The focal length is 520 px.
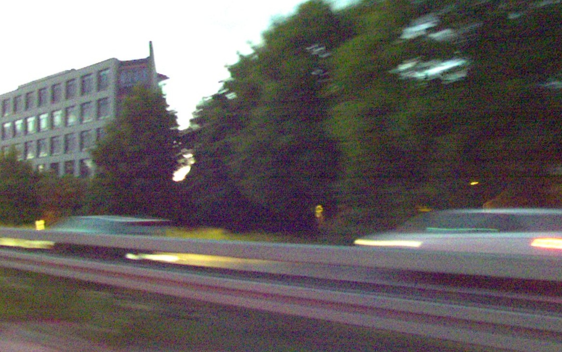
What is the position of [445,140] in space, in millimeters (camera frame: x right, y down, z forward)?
(4604, -966, 15659)

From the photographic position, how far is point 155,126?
124ft

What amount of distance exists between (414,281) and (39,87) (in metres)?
69.7

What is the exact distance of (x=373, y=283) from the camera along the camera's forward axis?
35.7ft

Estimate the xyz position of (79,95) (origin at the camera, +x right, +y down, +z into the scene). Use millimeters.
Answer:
(-25110, -9797, 63035)

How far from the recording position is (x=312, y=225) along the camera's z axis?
2117 inches

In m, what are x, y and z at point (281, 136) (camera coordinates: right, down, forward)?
(-0.05, -1.81, 24.83)

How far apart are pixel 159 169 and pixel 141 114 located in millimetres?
4522

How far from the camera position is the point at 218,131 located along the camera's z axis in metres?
33.8

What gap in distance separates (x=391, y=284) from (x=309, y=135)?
14469 mm

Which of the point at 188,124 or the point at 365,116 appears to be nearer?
the point at 365,116

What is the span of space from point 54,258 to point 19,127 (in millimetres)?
71864

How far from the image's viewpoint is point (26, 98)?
233ft

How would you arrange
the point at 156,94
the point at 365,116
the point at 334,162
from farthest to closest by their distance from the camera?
the point at 156,94 → the point at 334,162 → the point at 365,116

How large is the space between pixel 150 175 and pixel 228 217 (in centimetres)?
1368

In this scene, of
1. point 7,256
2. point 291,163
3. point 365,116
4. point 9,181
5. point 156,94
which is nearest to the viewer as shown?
point 7,256

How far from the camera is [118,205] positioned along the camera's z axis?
42571 mm

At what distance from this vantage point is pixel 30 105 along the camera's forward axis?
70353mm

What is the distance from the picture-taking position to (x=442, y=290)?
10.1m

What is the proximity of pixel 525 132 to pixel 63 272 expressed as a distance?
1282cm

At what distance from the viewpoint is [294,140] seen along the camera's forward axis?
25281mm

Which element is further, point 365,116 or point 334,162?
point 334,162

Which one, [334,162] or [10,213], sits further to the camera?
[10,213]
